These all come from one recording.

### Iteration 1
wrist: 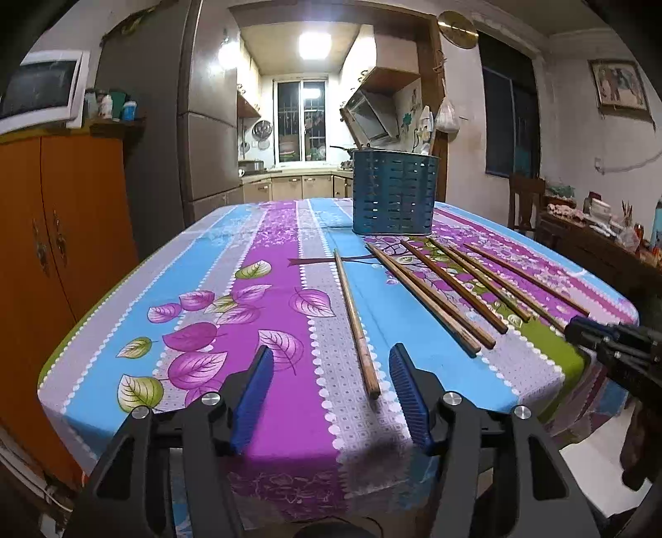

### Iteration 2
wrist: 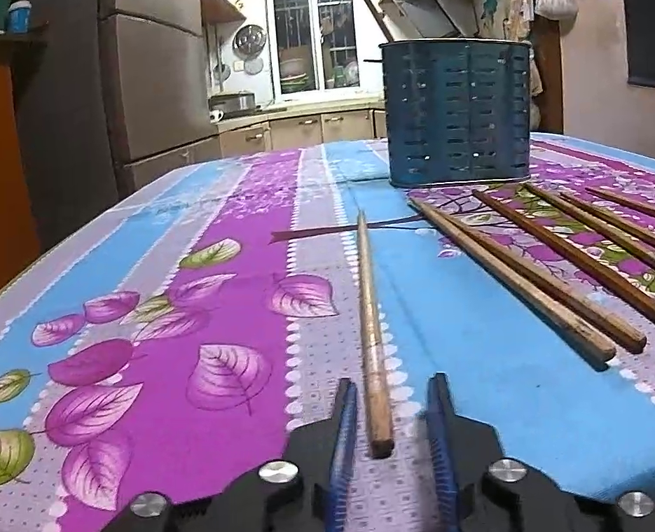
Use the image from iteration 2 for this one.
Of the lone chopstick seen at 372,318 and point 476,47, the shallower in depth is the lone chopstick seen at 372,318.
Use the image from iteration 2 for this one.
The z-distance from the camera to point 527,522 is 2.3 in.
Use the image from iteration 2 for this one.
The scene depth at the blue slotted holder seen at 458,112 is 14.4 in.
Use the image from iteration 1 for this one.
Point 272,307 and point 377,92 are 101.4 in apart.
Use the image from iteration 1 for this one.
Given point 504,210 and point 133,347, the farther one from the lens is point 504,210.
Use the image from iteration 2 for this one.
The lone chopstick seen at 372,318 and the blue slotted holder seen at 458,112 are 10.5 in apart.
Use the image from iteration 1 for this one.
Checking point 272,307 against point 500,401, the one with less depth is point 500,401.
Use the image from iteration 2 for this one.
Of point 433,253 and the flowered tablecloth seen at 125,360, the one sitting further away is point 433,253.
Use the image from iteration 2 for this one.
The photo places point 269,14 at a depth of 127.5 in.
